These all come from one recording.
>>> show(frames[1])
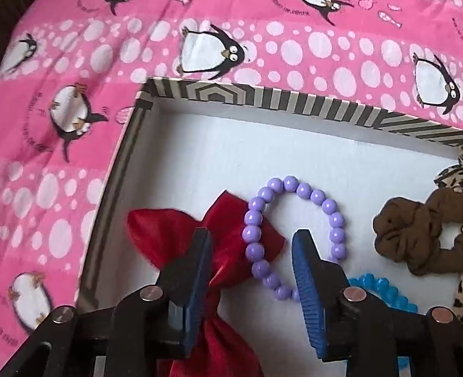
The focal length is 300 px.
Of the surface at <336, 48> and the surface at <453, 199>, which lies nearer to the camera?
surface at <453, 199>

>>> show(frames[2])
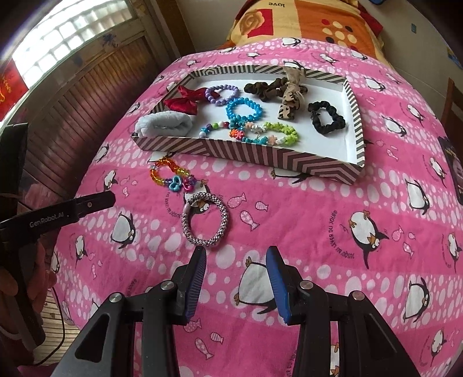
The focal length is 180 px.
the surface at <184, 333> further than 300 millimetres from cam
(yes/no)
no

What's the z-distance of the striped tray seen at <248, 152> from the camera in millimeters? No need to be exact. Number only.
188

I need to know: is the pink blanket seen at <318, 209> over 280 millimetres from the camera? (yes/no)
no

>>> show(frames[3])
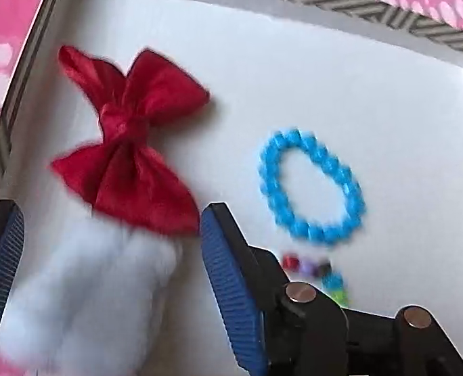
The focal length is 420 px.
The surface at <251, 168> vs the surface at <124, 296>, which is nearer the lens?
surface at <124, 296>

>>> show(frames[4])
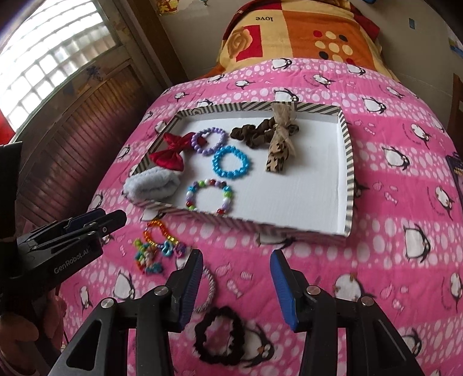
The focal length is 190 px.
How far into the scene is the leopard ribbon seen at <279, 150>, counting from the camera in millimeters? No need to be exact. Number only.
234

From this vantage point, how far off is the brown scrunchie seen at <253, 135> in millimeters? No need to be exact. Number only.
283

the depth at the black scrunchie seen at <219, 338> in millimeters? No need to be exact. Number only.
150

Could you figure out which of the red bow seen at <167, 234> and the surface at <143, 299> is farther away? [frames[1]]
red bow seen at <167, 234>

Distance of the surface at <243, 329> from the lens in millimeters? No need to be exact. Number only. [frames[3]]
88

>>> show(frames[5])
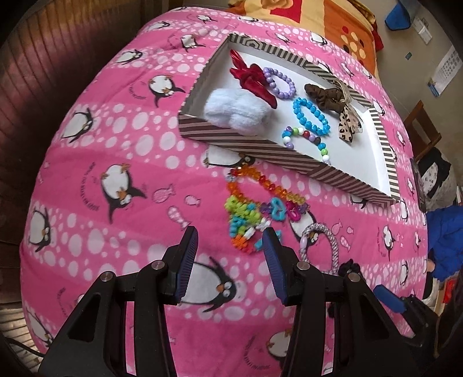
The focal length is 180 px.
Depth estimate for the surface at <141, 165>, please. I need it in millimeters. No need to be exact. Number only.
157

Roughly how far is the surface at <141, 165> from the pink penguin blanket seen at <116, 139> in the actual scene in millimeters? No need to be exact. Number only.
47

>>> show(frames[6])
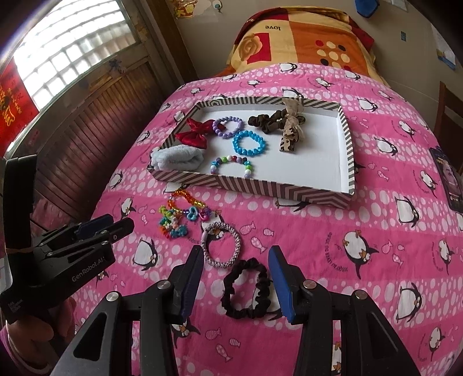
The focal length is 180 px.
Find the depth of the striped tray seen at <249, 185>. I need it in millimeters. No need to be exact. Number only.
230

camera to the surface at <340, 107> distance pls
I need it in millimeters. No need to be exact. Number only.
262

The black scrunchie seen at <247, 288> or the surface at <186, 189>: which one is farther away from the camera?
surface at <186, 189>

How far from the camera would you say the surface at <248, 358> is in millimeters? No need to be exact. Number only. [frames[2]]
119

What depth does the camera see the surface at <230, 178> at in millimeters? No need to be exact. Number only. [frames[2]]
206

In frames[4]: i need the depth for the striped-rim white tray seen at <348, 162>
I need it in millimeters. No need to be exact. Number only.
202

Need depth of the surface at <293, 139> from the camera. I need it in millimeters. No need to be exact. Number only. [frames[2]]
205

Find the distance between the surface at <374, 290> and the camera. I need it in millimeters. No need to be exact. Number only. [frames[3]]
222

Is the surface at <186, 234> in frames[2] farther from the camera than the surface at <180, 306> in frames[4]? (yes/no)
yes

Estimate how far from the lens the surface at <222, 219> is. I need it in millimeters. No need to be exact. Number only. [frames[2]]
181

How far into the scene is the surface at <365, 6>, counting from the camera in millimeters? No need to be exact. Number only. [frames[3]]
256

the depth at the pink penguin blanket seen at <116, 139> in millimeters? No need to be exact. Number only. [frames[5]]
157

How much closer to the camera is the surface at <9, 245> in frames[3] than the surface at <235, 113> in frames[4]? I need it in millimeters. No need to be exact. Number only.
251

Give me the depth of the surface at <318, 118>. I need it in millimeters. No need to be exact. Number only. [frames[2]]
201

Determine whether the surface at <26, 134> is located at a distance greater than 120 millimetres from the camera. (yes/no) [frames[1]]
yes

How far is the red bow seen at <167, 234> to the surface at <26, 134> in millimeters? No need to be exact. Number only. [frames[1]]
144

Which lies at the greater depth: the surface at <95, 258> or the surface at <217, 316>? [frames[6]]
surface at <217, 316>

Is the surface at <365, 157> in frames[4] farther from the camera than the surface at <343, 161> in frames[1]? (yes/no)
yes

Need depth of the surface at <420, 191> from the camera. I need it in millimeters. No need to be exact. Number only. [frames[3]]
252

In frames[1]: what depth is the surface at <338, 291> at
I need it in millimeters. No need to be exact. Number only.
81

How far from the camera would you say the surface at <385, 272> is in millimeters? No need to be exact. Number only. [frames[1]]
158

